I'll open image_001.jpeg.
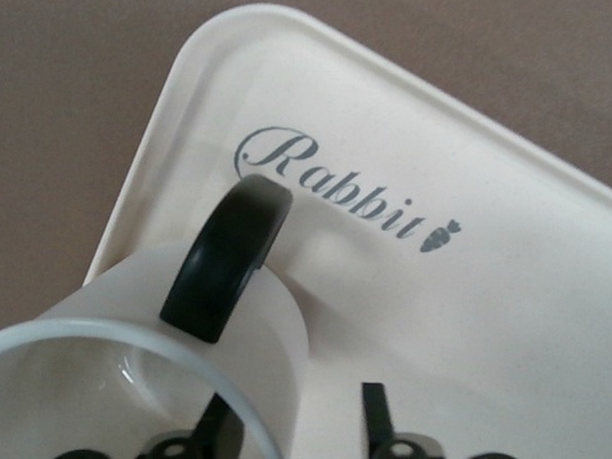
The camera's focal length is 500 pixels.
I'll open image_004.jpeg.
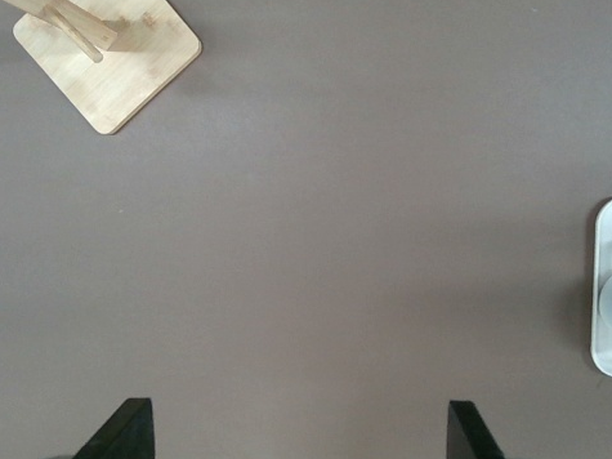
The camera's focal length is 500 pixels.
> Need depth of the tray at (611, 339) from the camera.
Estimated at 58.0 centimetres.
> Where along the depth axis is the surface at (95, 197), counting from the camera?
Its depth is about 61.9 centimetres.
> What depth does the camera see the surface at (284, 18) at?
Estimated at 57.5 centimetres.
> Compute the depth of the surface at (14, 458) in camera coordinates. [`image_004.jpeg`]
It's roughly 66.9 centimetres from the lens.
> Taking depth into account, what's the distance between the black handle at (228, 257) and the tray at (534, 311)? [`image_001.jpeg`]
My estimate is 12.8 centimetres.
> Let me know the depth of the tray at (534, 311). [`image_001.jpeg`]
18.7 centimetres or so.
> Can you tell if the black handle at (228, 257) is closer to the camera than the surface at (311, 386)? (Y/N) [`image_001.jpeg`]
Y
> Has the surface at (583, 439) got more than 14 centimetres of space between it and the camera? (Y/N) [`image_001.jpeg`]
Y
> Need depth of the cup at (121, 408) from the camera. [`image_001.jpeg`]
It's about 20.7 centimetres away.
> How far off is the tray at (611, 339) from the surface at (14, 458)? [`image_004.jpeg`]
Straight line: 77.8 centimetres.
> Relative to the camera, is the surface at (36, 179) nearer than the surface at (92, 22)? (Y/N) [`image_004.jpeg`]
N
